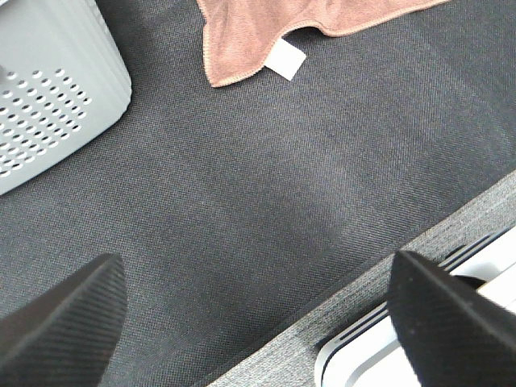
**Question:** Could a parallel gripper set to 4 cm close around the white tag located at (285, 58)?
**Answer:** Yes.

